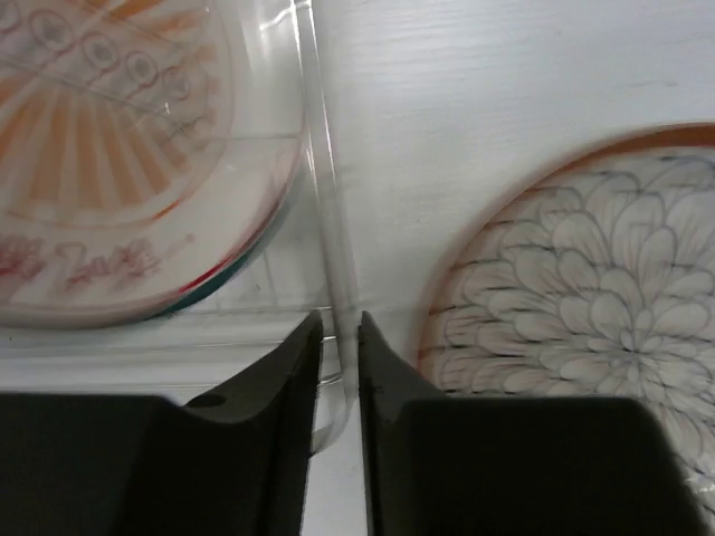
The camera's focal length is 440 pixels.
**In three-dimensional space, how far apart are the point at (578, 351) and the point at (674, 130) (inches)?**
4.2

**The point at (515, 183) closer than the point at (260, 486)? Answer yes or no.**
No

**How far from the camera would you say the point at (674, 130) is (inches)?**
7.3

